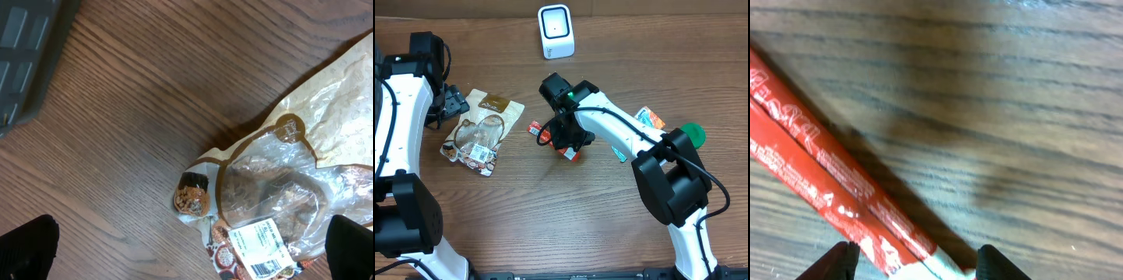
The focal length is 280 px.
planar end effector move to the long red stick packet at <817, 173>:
left 37 mm, up 22 mm
